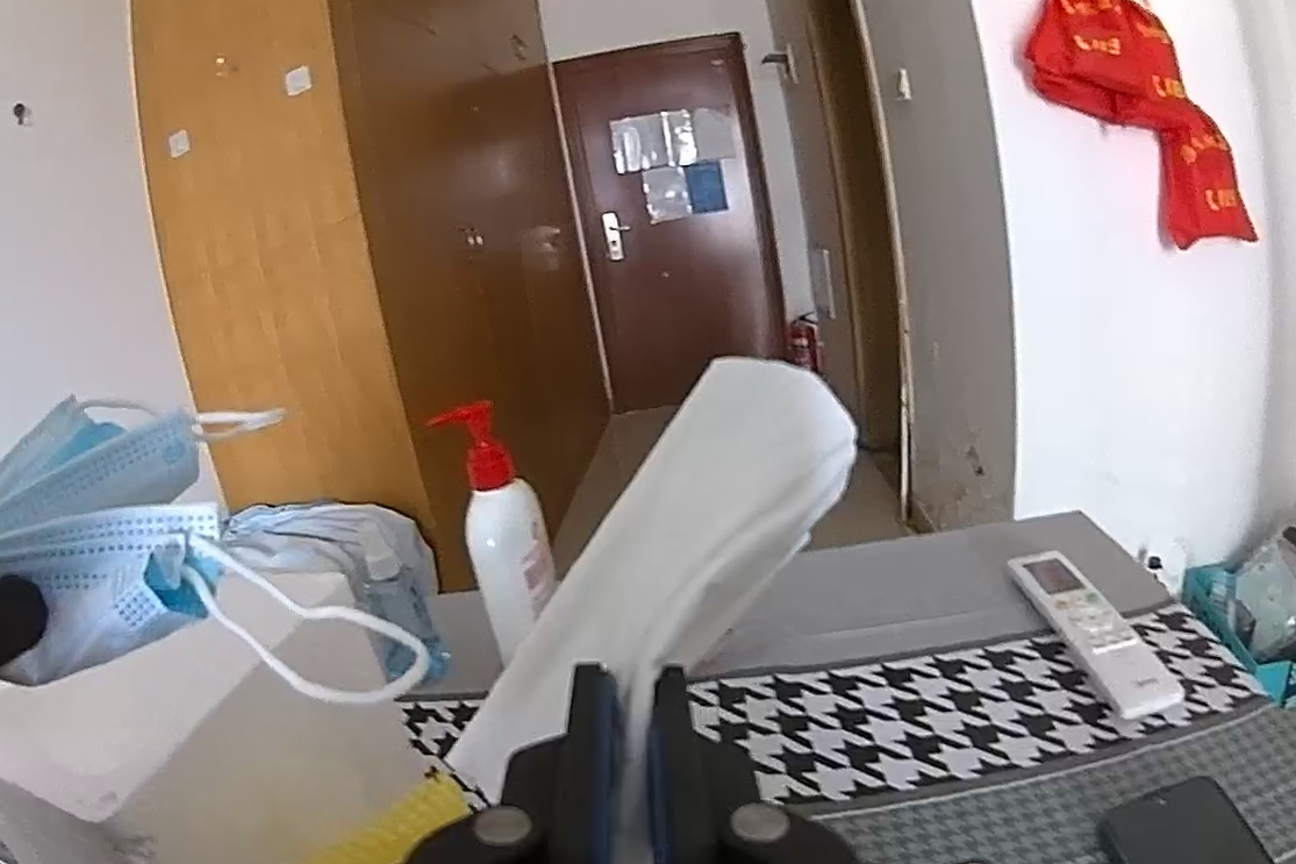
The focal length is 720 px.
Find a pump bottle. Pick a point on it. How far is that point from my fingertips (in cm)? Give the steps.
Where the fingertips would meet: pixel (632, 697), depth ≈ 12.9 cm
Pump bottle: pixel (505, 525), depth ≈ 43.0 cm
Forward = object depth − fingertip depth = 43.0 − 12.9 = 30.1 cm
Right of the fingertips ≈ -7.5 cm
Down from the fingertips ≈ -2.2 cm
Straight-line distance = √(forward² + right² + down²) = √(30.1² + (-7.5)² + (-2.2)²) = 31.1 cm
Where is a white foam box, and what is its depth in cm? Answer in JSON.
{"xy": [162, 757], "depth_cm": 19.2}
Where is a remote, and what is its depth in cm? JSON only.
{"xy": [1092, 629], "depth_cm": 38.1}
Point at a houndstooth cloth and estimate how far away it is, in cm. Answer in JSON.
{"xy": [917, 734], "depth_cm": 36.7}
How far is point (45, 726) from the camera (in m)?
0.217
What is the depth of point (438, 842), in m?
0.075
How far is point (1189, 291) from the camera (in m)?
1.085
